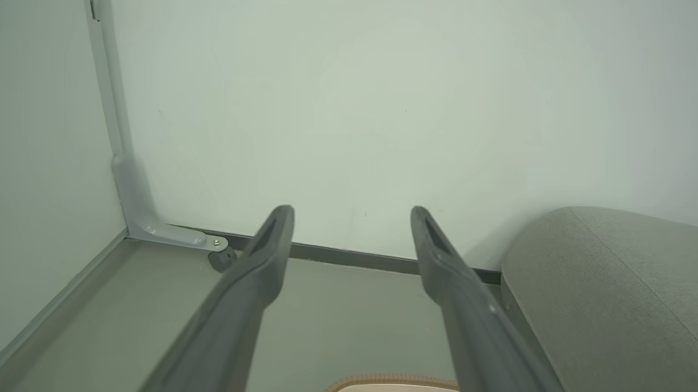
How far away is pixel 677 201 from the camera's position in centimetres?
64.9

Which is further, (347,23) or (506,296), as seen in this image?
(506,296)

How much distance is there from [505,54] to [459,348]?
547 millimetres

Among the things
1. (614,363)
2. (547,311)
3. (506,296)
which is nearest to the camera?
(614,363)

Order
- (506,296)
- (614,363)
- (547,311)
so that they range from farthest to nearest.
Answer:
(506,296) > (547,311) > (614,363)

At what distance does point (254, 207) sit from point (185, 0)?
1.279ft

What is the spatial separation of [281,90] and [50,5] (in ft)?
1.037

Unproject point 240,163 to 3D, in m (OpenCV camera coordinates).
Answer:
(-0.218, -0.066, 0.593)

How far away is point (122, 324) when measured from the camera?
0.515 m

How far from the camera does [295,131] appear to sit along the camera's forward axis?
0.560 m

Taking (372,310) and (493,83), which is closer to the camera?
(493,83)

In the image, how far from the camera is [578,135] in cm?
56.9

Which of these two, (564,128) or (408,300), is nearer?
(564,128)

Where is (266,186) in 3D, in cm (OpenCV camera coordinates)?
(-17.5, -2.1, 62.6)

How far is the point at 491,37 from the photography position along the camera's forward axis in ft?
1.556

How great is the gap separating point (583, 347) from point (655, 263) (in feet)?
0.589

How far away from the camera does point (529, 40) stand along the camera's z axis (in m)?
0.477

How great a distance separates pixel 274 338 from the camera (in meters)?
0.560

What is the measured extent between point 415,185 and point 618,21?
432 mm

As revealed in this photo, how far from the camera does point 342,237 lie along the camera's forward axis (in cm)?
71.3

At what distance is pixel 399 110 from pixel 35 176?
563 mm

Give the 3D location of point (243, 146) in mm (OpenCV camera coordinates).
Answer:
(-205, -97, 574)

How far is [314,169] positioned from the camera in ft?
1.992
